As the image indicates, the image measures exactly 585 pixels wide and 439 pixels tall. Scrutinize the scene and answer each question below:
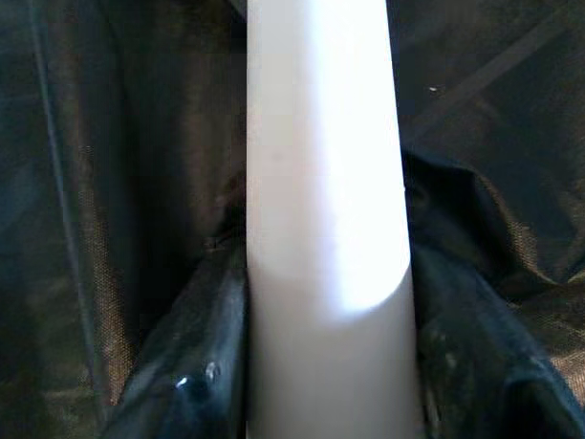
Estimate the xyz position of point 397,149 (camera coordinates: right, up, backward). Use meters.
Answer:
(0.022, 0.015, -0.083)

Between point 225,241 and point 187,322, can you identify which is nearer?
point 187,322

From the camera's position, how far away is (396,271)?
0.237 feet

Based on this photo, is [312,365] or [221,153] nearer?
[312,365]

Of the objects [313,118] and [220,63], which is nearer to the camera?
[313,118]

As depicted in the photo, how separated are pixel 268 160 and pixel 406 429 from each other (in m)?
0.057

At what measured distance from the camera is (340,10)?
0.080 metres

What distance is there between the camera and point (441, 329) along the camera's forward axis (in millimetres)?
65

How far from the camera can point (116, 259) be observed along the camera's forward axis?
88mm

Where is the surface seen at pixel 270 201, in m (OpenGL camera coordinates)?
(-0.004, 0.004, -0.075)

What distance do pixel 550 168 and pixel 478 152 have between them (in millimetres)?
17

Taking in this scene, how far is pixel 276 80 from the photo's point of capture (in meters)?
0.079

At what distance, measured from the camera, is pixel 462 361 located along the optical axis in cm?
6.0

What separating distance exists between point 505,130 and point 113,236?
0.319ft

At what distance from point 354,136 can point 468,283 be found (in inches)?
1.35

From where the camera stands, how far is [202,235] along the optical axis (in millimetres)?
96

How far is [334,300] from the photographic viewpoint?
6.9 centimetres

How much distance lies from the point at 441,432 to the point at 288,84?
70 millimetres

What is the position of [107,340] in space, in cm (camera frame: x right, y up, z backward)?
(-4.1, -2.6, -8.4)

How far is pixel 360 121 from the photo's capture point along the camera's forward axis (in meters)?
0.076

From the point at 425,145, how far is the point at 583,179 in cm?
3.7
